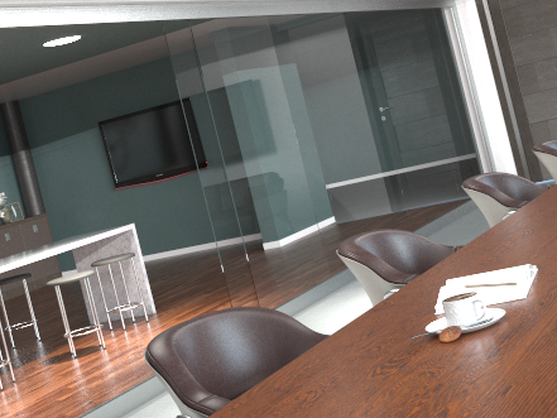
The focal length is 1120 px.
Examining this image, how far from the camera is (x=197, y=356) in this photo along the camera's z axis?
249 centimetres

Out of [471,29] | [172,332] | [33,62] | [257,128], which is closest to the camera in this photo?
[172,332]

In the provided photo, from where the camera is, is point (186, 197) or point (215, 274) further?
point (186, 197)

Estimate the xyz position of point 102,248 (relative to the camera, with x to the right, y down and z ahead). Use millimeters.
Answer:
(-1348, 297, 8664)

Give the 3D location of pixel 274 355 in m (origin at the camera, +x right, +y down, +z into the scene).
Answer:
(-0.01, 0.33, 2.56)

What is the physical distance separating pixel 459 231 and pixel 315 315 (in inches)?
98.4

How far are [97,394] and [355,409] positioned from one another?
4514 millimetres

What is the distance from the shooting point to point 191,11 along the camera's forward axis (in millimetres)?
6492

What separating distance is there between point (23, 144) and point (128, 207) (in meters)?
1.55

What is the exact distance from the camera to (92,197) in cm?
1337

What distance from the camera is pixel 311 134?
760 cm

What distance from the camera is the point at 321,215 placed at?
7.52 m

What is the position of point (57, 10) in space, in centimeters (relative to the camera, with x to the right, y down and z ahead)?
(-108, -97, 541)

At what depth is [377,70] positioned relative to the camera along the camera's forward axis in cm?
882

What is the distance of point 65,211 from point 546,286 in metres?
11.8

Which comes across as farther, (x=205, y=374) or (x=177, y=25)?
(x=177, y=25)

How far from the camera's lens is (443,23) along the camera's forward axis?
1046 centimetres

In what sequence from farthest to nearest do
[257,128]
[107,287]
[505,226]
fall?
[107,287], [257,128], [505,226]

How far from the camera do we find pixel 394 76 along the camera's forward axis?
359 inches

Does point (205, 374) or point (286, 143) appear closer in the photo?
point (205, 374)

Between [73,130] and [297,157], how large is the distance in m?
6.52

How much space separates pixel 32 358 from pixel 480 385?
6.59 metres

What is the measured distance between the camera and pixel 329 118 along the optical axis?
7.90m
